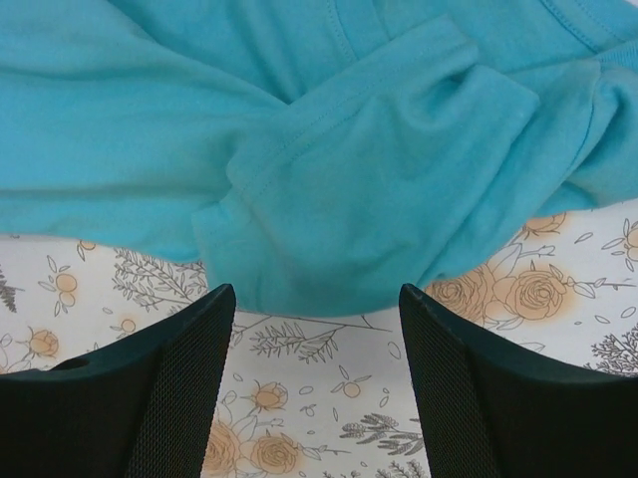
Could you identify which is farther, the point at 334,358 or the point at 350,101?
the point at 334,358

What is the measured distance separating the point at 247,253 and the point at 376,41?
0.113 meters

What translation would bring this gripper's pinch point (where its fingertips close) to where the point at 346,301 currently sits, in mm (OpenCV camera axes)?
(13, 7, 26)

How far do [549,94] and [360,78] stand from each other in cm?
7.8

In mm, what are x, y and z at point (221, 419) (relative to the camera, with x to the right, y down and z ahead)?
(-58, 104, 230)

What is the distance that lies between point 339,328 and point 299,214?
0.074 meters

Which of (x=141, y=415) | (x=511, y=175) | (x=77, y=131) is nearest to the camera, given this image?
(x=141, y=415)

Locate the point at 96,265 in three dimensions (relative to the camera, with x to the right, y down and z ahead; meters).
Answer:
(-0.125, 0.012, 0.217)

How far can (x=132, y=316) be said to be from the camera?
22.2cm

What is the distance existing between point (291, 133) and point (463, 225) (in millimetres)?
83

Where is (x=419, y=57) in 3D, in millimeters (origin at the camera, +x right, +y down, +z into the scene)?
(44, -82, 171)

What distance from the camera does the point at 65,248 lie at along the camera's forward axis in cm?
21.7

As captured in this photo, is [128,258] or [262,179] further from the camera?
[128,258]

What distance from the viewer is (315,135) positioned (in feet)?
0.543

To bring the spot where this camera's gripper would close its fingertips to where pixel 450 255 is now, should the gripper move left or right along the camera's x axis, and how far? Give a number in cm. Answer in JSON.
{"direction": "right", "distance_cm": 5.7}

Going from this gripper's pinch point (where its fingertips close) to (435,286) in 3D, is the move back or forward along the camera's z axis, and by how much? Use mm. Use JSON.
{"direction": "forward", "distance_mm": 49}

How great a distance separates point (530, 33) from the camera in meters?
0.169

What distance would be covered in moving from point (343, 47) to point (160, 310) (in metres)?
0.167

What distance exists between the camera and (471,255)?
16.5 cm

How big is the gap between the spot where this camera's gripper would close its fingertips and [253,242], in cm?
4.7

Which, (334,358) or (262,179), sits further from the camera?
(334,358)

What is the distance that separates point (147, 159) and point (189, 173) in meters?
0.020

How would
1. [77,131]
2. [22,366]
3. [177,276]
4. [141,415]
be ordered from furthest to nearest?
[22,366]
[177,276]
[77,131]
[141,415]

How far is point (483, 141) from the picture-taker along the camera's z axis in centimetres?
15.8

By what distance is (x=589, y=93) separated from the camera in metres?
0.147

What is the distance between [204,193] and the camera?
0.620ft

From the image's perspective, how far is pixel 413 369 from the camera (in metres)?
0.129
